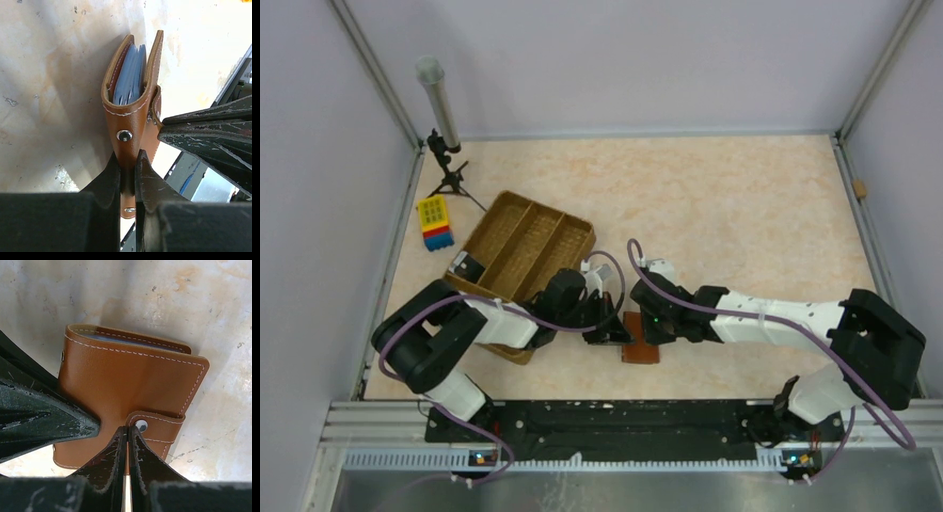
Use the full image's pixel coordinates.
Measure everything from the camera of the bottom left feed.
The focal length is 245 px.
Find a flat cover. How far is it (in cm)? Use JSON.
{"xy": [121, 378], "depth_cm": 13.4}
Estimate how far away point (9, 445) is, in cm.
13.6
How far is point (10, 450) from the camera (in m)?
0.136
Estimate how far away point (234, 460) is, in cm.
17.3
